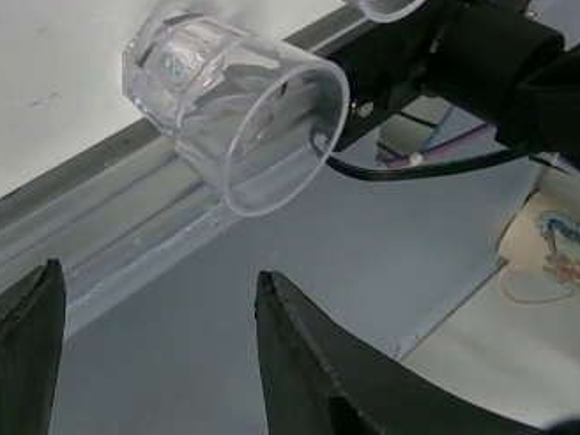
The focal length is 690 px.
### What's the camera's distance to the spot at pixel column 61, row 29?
It's 23.5 cm away.

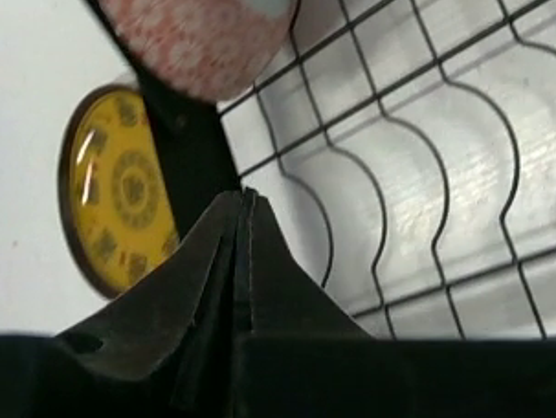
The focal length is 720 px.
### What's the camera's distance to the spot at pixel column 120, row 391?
It's 4.5 cm away.

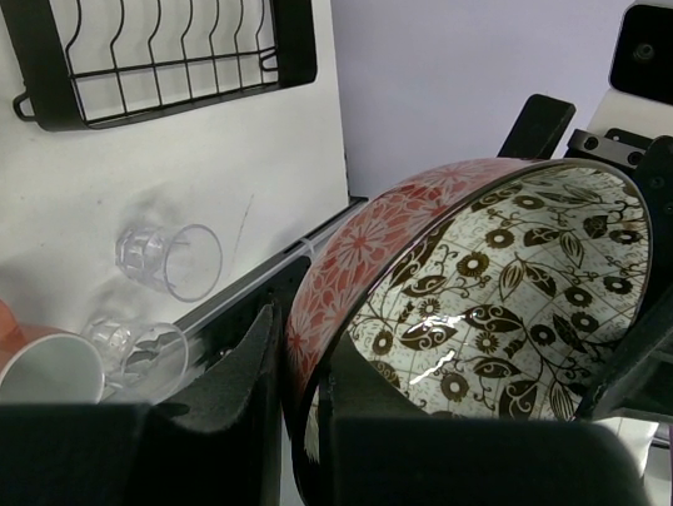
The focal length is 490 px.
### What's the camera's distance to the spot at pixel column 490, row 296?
It's 17.4 cm away.

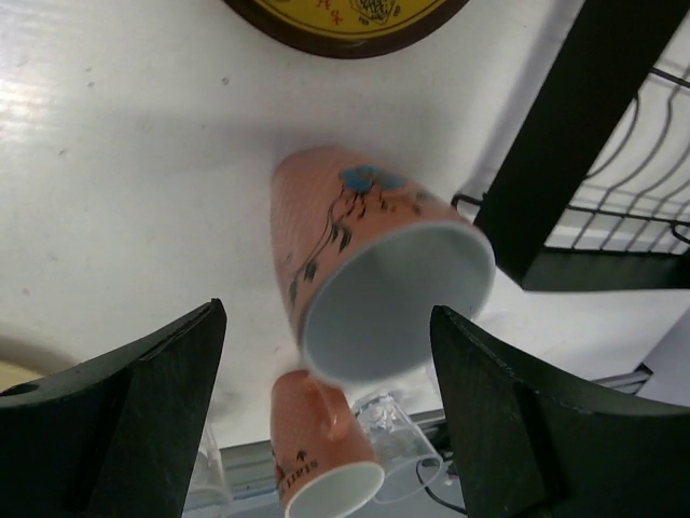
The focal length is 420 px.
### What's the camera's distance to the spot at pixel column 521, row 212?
It's 22.9 cm away.

